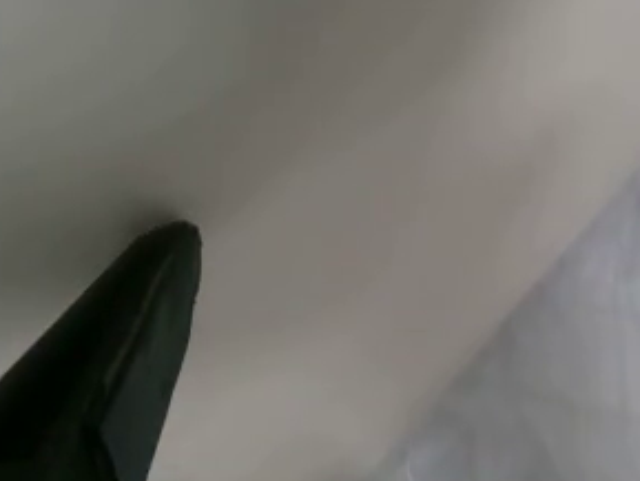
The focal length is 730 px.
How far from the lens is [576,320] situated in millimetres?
681

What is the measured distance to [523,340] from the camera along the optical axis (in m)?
0.689

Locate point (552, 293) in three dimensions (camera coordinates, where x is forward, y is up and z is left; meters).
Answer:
(0.695, -0.053, -0.231)

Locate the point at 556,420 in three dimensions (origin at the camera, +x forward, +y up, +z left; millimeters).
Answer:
(659, -171, -225)

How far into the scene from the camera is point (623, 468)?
0.631m

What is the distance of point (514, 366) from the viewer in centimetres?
68.4

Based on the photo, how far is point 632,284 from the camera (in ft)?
2.216

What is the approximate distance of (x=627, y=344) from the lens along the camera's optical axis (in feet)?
2.171

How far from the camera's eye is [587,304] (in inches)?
26.86

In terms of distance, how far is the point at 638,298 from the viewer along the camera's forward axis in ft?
2.201

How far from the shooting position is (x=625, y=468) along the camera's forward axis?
631 millimetres
